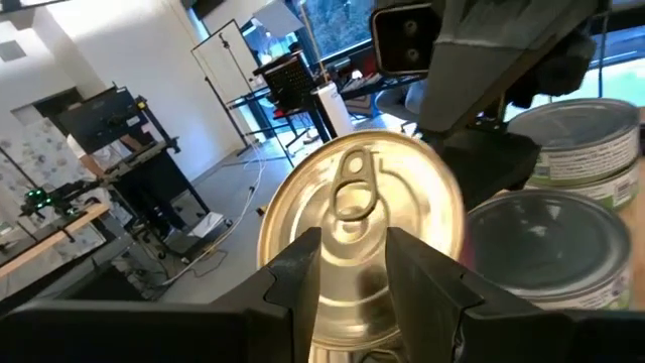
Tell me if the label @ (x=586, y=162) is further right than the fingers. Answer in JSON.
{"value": true}
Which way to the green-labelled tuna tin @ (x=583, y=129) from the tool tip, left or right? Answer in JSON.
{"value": "right"}
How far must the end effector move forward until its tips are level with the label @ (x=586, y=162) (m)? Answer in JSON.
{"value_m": 0.121}
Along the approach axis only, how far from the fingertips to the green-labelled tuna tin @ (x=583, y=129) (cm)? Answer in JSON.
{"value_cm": 13.9}
